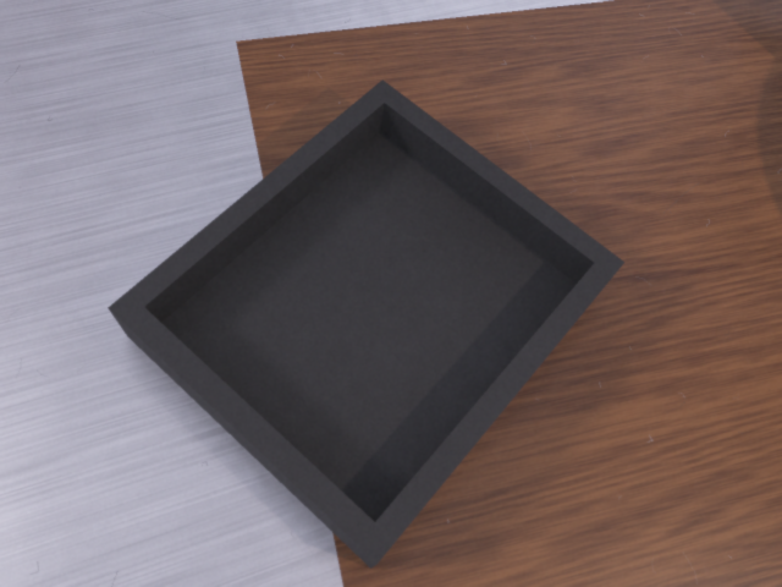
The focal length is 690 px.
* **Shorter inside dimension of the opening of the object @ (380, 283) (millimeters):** 111 mm
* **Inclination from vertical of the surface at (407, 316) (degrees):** 90 degrees
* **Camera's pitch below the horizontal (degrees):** 65 degrees
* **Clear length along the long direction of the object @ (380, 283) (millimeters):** 131 mm
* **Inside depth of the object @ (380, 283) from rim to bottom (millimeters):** 20 mm
